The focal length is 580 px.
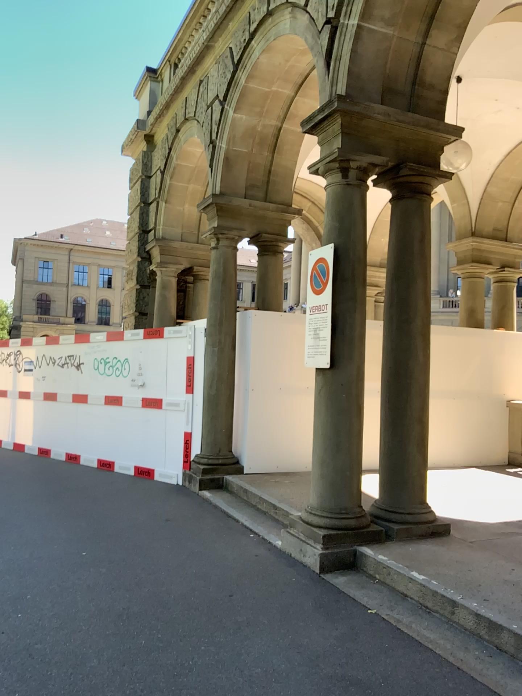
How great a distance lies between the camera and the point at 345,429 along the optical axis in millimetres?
4723

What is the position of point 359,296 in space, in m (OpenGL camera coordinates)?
(0.79, 0.40, -4.75)

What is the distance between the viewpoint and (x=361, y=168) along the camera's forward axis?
15.9ft

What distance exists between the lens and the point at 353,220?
15.6 feet

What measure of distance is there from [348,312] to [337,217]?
2.72ft

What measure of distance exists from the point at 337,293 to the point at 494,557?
2.32 metres

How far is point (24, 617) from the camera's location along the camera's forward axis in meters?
3.55

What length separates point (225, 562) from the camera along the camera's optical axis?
178 inches

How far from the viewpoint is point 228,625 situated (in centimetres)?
348

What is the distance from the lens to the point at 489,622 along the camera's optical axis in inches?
130

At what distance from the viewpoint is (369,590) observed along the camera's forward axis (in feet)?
13.2

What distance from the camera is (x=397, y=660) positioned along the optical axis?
122 inches

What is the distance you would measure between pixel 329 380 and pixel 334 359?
0.18 m

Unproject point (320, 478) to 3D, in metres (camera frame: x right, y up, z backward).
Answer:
(0.49, -1.10, -4.81)

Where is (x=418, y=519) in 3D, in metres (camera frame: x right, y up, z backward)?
(1.32, -1.46, -4.91)

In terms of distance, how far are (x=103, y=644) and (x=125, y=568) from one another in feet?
3.92

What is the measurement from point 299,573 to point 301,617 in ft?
2.33
